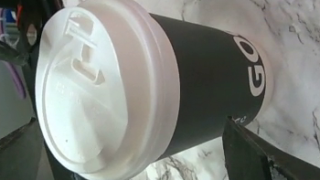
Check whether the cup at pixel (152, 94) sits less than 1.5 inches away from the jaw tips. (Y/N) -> Y
